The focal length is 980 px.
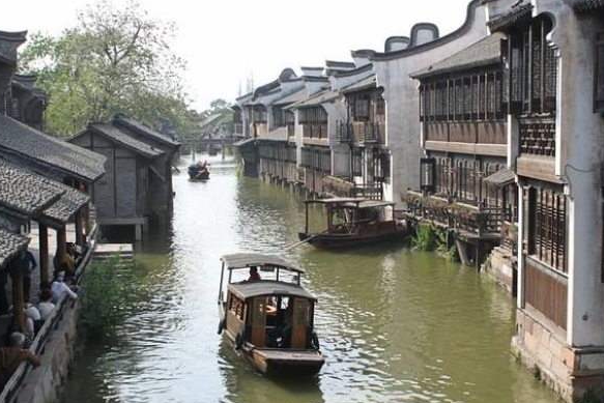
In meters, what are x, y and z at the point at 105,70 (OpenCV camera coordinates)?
(-12.25, -8.12, 61.60)

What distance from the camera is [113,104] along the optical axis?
204 feet

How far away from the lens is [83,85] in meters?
60.8

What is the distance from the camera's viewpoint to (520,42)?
19.9 m

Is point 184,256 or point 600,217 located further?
point 184,256

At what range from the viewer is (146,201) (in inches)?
1953

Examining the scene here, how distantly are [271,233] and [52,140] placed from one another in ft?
43.5

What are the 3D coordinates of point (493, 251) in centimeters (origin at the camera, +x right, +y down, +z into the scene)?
(637, 165, 3229)

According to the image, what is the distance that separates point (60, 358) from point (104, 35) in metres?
44.5

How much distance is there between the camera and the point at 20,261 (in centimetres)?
1630

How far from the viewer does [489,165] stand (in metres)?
35.1

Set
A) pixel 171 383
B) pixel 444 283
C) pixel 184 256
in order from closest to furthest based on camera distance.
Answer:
pixel 171 383 < pixel 444 283 < pixel 184 256

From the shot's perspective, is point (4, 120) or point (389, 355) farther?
point (4, 120)

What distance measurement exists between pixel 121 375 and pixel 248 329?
295 centimetres

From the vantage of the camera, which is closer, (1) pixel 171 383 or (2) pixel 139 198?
(1) pixel 171 383

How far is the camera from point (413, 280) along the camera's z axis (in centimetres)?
3318

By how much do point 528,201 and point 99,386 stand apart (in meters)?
9.80

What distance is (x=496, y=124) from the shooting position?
111ft

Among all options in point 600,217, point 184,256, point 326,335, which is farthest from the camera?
point 184,256

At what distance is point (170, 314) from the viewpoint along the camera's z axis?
2811 centimetres

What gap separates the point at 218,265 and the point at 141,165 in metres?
11.0

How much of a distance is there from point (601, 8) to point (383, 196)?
32.5 m

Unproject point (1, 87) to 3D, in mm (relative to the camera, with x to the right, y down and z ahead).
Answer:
(-11343, -4298, 37452)
